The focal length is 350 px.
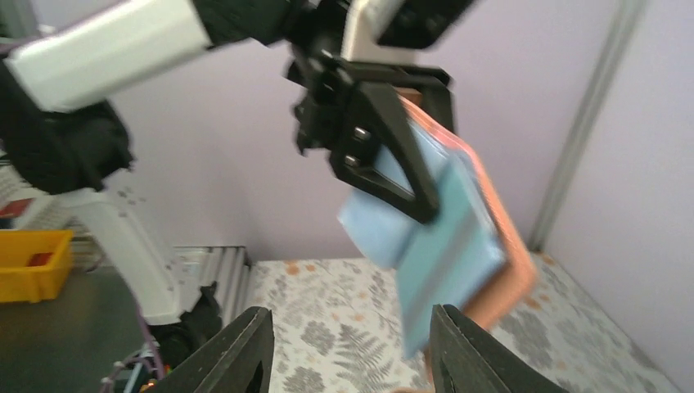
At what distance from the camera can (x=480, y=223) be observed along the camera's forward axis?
0.15m

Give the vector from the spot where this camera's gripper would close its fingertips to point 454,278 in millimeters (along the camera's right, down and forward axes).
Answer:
(47, 2, 66)

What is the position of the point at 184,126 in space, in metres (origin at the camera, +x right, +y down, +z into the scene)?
(-0.311, -0.139, 0.662)

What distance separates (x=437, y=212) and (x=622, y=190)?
0.69 meters

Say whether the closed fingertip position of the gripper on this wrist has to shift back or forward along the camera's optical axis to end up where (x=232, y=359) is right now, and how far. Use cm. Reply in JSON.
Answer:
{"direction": "back", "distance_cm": 2.8}

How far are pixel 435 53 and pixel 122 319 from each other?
73.9 cm

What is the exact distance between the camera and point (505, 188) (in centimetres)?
81.5

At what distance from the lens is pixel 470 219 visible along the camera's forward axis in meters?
0.16

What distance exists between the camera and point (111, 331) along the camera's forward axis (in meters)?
0.59

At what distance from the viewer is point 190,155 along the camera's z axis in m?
0.69

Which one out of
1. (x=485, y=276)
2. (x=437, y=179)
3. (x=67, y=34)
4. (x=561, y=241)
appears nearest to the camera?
(x=485, y=276)

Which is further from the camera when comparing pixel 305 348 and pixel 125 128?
pixel 305 348

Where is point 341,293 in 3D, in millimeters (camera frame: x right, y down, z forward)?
(-14, 190, 711)

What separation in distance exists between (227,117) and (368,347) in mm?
491

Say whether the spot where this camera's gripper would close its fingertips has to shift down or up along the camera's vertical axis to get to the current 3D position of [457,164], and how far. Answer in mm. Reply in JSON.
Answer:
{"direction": "up", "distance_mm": 51}

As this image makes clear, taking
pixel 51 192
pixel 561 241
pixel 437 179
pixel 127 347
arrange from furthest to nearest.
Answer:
pixel 561 241 → pixel 127 347 → pixel 51 192 → pixel 437 179

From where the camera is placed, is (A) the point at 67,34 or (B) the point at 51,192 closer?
(A) the point at 67,34

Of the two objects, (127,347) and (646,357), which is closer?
(127,347)

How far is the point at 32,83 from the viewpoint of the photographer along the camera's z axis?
29.6cm

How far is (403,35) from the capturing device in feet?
0.64

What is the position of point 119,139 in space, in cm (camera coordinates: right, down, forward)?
(-24.7, -6.5, 37.6)

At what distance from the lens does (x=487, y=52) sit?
2.163 feet

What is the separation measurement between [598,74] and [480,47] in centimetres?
25.7

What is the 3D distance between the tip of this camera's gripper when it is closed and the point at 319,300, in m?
0.62

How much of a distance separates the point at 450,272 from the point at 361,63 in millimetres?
130

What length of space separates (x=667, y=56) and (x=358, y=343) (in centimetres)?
71.6

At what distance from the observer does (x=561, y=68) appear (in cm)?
68.9
